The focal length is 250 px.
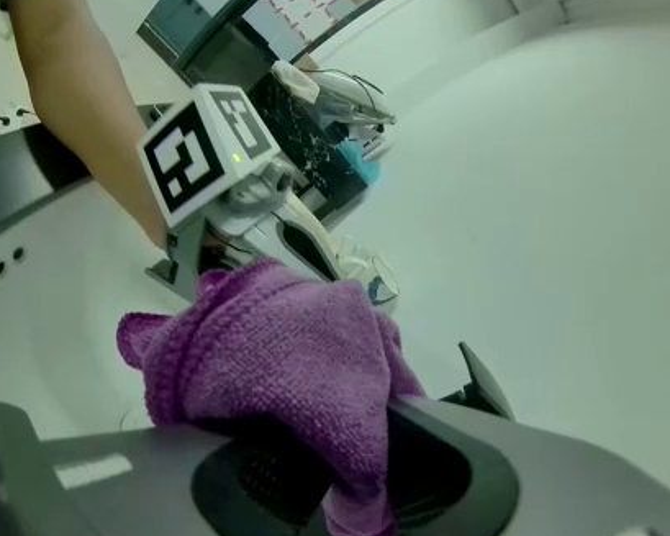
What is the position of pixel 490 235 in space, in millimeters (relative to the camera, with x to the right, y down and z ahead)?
(250, -53, 352)

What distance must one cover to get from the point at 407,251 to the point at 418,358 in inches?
9.41

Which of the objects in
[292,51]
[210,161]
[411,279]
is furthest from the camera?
[292,51]

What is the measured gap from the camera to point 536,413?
0.17 metres

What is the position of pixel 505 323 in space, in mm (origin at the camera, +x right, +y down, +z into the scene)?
(199, 67, 249)

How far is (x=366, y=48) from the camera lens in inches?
65.30

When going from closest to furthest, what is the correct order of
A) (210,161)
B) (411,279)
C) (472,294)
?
1. (210,161)
2. (472,294)
3. (411,279)

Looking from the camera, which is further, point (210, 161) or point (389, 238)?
point (389, 238)

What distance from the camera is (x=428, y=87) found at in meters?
1.58

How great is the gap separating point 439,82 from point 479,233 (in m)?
1.89

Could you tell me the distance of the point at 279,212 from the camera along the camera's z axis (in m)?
0.19

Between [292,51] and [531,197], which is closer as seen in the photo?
[531,197]

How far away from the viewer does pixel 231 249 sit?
0.528ft

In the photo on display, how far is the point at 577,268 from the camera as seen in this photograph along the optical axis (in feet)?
0.71

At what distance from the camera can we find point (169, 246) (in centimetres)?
16.1

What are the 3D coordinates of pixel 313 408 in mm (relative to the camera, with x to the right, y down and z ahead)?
(-7, 43, 71)

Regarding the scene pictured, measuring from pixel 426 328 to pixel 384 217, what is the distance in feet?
1.35

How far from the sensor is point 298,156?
2.667ft

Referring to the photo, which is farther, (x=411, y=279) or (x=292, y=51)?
(x=292, y=51)

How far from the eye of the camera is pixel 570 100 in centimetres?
40.4

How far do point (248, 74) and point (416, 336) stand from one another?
126.06 inches

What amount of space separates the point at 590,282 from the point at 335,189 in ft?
2.60

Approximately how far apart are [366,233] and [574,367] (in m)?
0.56
